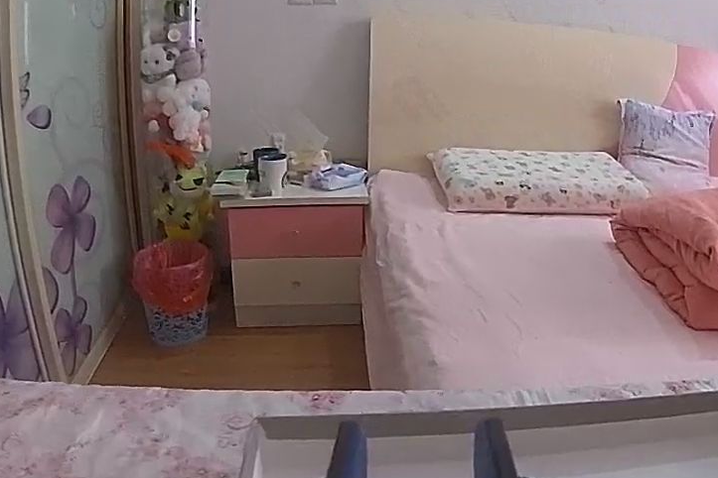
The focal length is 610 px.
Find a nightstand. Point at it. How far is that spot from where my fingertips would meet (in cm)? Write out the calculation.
Where the fingertips would meet: pixel (420, 450), depth ≈ 13.1 cm
Nightstand: pixel (293, 246), depth ≈ 190.8 cm
Forward = object depth - fingertip depth = 190.8 - 13.1 = 177.7 cm
Right of the fingertips ≈ -40.5 cm
Down from the fingertips ≈ -17.8 cm
Straight-line distance = sqrt(forward^2 + right^2 + down^2) = sqrt(177.7^2 + (-40.5)^2 + (-17.8)^2) = 183.1 cm
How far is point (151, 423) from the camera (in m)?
0.35
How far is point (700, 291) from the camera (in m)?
1.18
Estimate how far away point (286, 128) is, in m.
2.10
